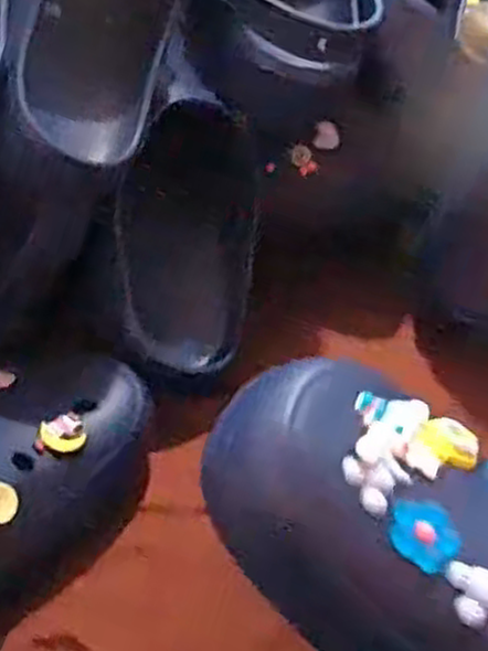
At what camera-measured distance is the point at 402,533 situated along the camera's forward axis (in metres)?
0.304

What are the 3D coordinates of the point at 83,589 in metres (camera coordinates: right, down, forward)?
(-0.094, 0.154, 0.465)

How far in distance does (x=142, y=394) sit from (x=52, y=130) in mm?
171

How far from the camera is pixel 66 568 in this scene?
465 mm

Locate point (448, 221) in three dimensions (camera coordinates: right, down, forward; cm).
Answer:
(13.5, -7.0, 57.6)

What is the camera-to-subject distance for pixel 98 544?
47.9cm

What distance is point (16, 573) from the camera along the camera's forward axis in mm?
442

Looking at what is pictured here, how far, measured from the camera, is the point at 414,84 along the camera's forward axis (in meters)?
0.565

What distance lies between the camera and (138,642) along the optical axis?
460 mm

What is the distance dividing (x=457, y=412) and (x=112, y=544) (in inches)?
9.84

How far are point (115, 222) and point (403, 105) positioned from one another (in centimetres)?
21.7

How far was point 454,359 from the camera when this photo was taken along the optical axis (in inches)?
23.02

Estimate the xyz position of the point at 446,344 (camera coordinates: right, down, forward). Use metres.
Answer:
(0.136, 0.014, 0.586)

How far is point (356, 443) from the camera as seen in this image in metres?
0.311

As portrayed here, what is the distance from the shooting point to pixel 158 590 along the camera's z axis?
1.574 ft
